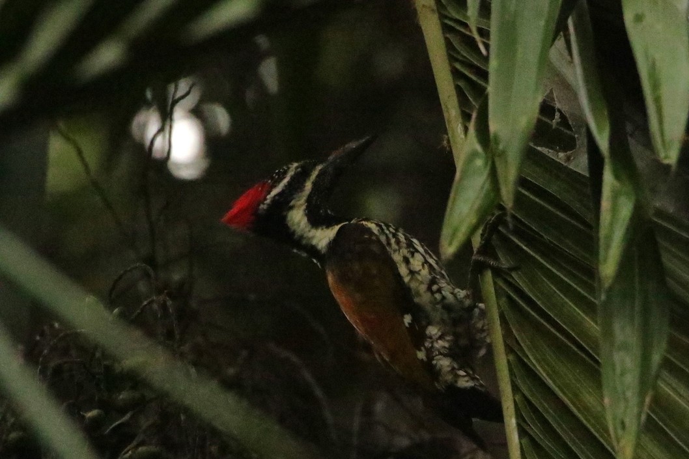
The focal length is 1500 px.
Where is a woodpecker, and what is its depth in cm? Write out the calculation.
Location: (379, 285)
Endpoints: (274, 172), (501, 417)
Size in pixels = sqrt((501 - 274)**2 + (417 - 172)**2) = 334 px
Physical size ~ 16.5 cm
Depth = focal length * physical size / size in pixels = 1500 * 16.5 / 334 = 74.1 cm
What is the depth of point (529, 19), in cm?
45.9
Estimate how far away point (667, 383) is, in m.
0.538
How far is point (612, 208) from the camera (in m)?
0.442
